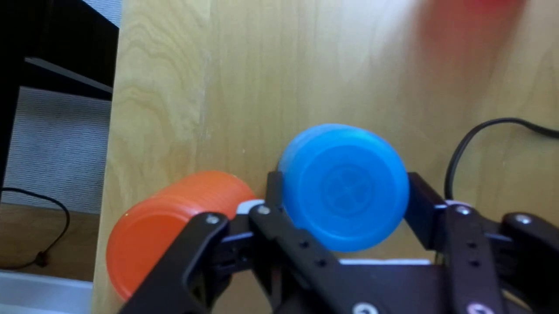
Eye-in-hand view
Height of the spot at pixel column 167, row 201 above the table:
0.08 m
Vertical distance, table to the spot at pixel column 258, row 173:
0.00 m
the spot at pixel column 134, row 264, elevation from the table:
0.09 m
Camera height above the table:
0.23 m
